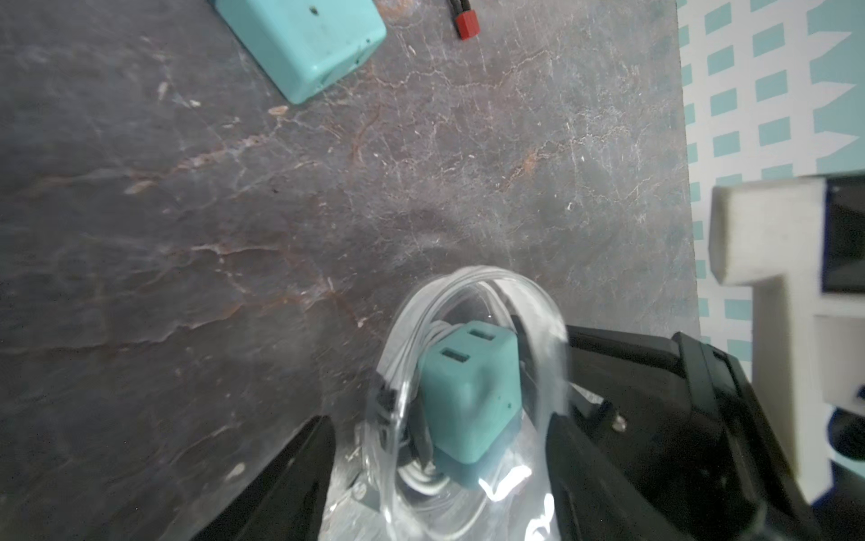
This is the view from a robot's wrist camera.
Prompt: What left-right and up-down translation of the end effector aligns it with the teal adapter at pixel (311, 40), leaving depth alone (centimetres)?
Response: Left 3.8 centimetres / up 10.3 centimetres.

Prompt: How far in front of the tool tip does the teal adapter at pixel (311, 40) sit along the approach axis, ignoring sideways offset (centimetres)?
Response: 4.8 centimetres.

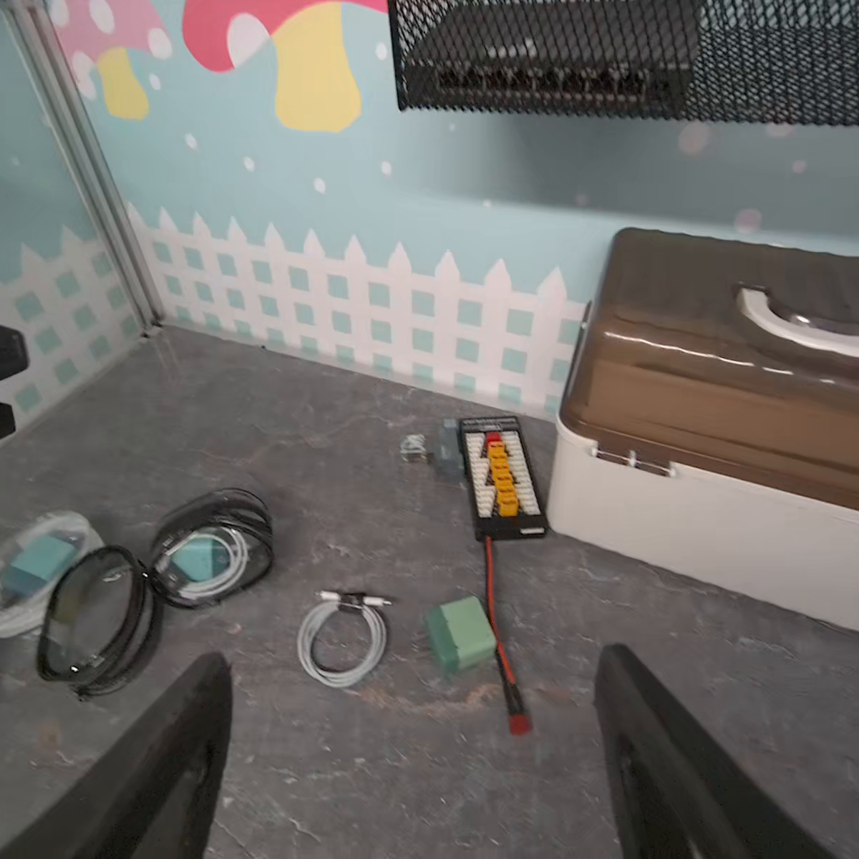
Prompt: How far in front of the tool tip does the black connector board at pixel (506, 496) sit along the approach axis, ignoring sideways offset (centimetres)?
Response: 31.9 centimetres.

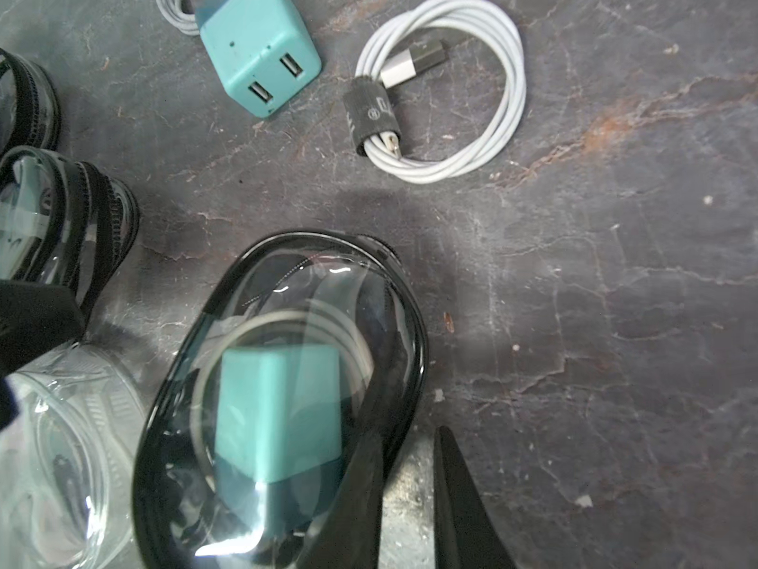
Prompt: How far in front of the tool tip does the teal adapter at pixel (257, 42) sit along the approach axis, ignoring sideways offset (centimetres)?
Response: 9.3 centimetres.

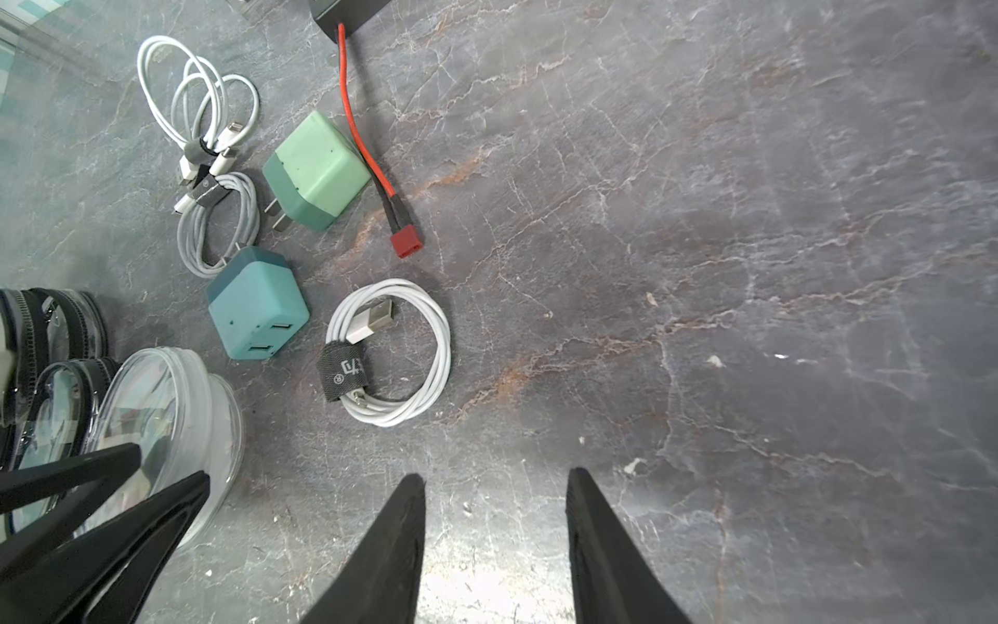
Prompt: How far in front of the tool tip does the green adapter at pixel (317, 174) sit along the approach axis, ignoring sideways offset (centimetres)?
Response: 12.4 centimetres.

